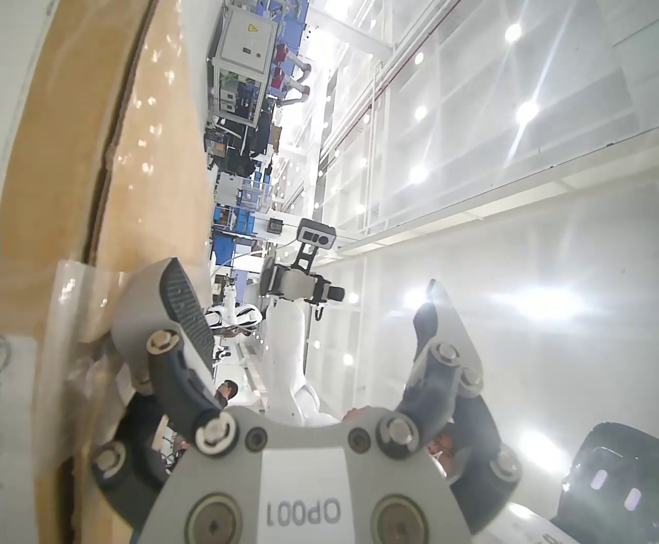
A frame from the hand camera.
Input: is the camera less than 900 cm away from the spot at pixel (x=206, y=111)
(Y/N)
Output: Y
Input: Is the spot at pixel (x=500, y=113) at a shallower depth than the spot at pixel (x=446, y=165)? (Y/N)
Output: Y
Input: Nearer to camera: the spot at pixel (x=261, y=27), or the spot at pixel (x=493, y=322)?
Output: spot at pixel (x=261, y=27)
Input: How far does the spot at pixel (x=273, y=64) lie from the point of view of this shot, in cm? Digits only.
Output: 408
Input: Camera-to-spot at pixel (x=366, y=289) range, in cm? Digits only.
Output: 793
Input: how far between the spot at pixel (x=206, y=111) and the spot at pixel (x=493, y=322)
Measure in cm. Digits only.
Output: 714
